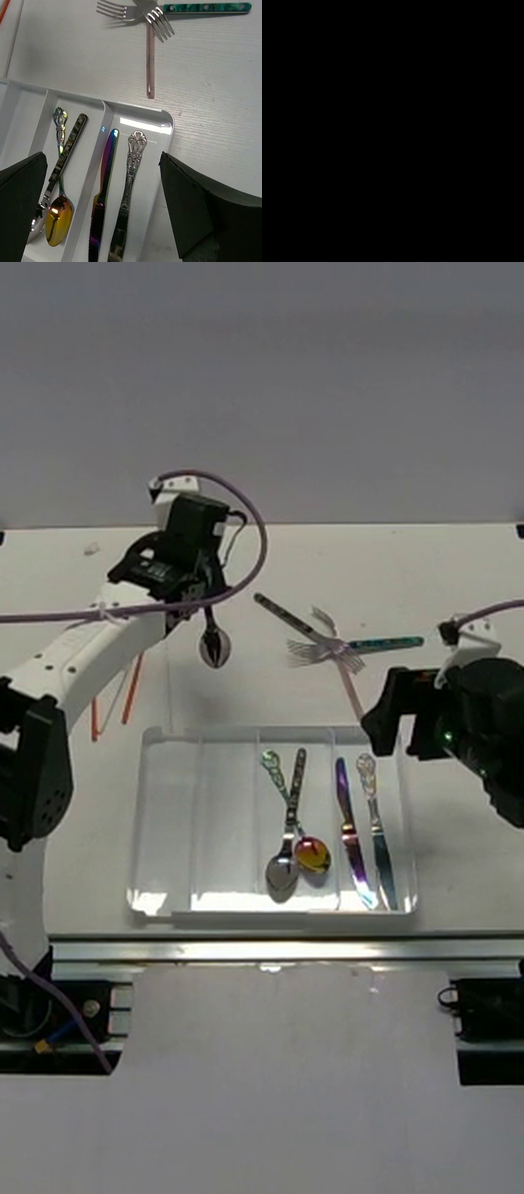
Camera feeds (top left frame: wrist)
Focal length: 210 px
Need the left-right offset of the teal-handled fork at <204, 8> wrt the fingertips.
right: 13.4 cm

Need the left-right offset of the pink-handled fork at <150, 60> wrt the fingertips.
right: 6.2 cm

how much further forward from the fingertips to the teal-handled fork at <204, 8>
~24.3 cm

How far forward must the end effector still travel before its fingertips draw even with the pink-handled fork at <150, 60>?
~20.3 cm

